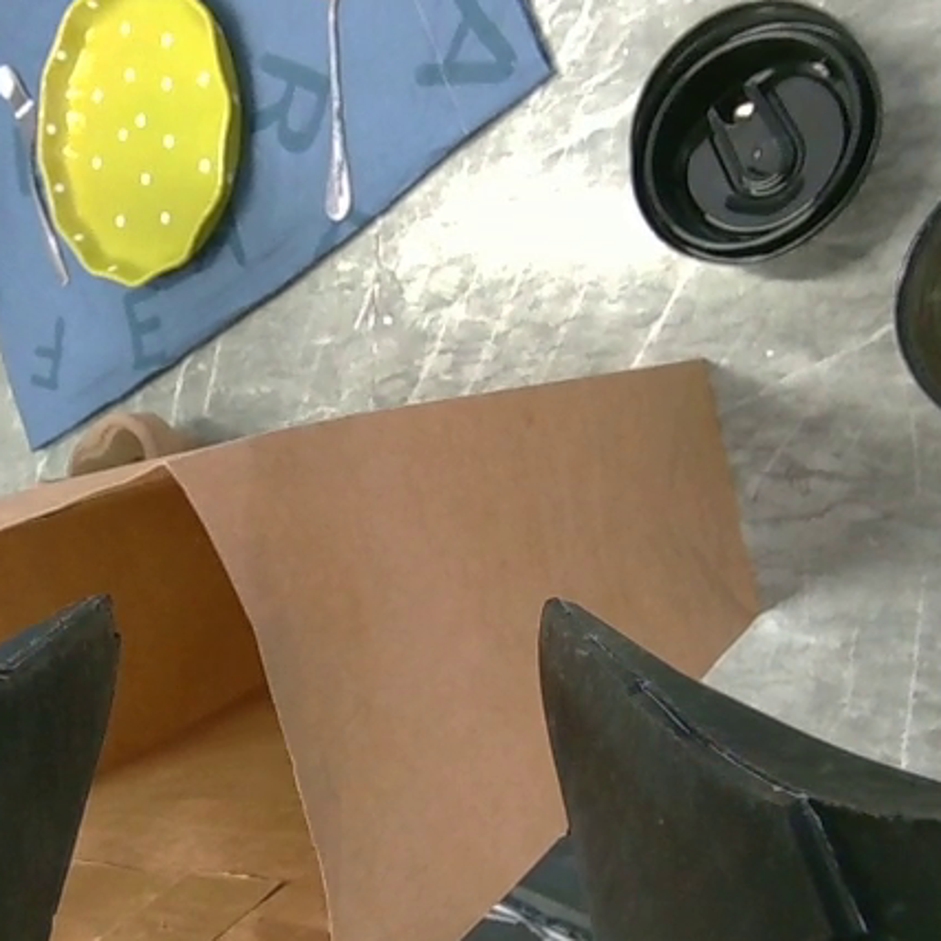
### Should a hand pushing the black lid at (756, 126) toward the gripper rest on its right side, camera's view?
yes

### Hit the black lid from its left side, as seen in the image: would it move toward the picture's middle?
no

